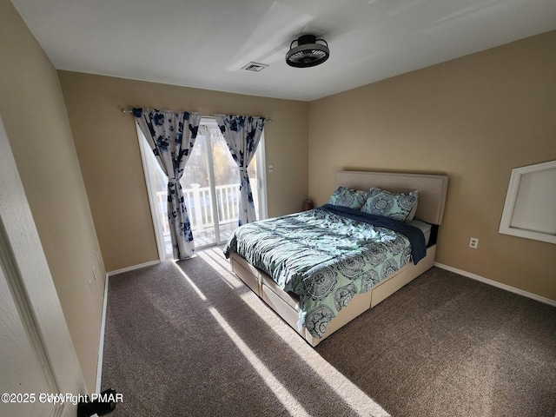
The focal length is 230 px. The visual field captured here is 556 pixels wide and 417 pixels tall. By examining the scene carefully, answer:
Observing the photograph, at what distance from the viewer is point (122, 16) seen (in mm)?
1562

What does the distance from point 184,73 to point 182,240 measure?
2139mm

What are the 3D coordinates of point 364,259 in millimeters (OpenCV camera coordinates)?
(766, 450, 2035)

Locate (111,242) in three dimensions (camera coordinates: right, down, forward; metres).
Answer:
(-2.12, 0.44, 2.93)

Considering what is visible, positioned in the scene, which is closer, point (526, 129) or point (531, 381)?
point (531, 381)

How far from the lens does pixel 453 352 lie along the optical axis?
1739mm

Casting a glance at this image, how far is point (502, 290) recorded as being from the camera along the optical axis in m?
2.44

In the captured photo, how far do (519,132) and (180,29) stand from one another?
10.3ft

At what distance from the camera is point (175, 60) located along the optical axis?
89.4 inches

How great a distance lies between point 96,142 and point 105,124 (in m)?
0.24

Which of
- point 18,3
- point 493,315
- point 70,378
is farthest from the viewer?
point 493,315

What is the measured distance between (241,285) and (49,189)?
1.91 metres

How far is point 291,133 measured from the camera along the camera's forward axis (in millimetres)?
4215

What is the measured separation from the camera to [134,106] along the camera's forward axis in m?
2.81

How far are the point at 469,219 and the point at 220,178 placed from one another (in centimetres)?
342

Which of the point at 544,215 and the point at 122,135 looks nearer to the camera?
the point at 544,215

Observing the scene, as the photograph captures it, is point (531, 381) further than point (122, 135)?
No

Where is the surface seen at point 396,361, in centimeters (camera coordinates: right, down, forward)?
(87, 112, 168)

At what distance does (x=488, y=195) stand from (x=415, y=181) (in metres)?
0.72

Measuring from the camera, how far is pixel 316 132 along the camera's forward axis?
4.27m

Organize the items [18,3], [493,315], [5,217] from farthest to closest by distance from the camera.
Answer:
[493,315], [18,3], [5,217]

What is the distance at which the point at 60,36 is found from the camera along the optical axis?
5.80ft

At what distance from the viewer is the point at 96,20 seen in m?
1.60
